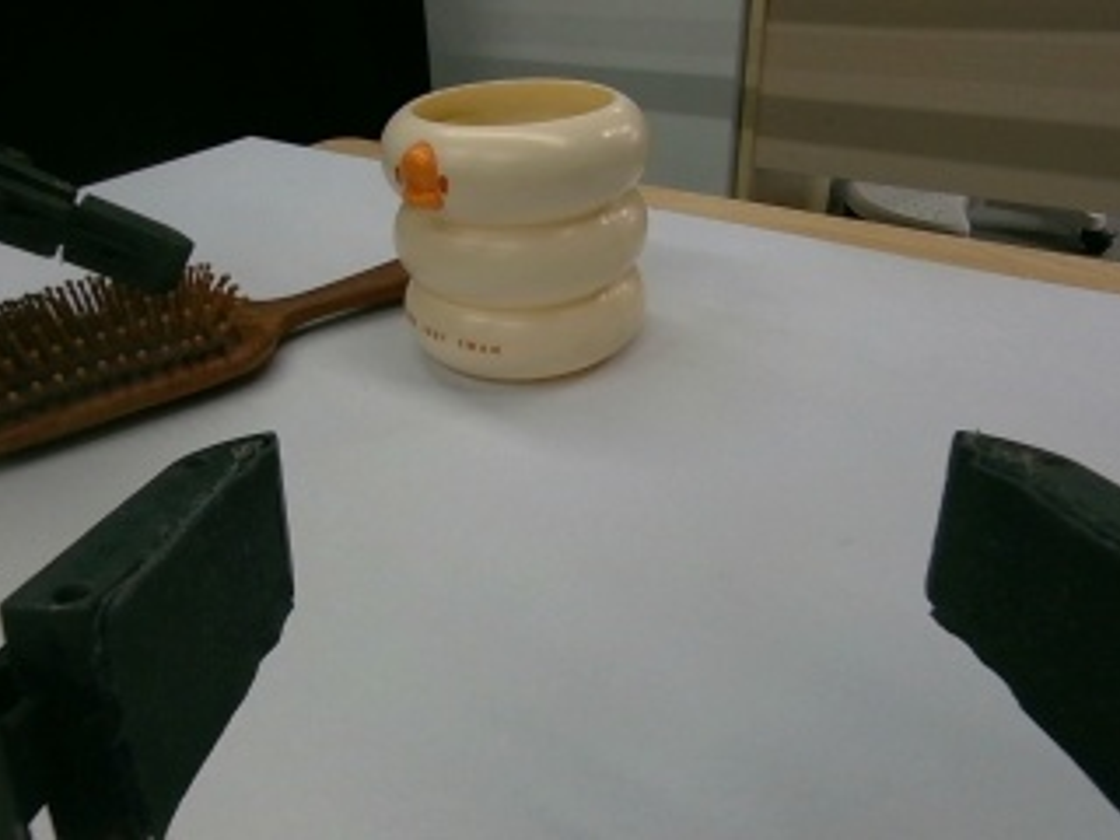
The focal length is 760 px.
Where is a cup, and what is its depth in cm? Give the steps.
Location: (516, 225)
Edges: (397, 229), (645, 229)
Apparent size = 645 - 397 = 248 px
Real size ≈ 9.5 cm
Distance from the camera = focal length · real size / apparent size = 760 · 9.5 / 248 = 29.1 cm
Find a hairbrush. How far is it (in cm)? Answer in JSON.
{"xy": [103, 358], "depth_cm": 29.1}
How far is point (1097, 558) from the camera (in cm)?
7.0
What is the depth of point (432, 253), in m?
0.281
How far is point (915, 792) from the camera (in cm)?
16.2
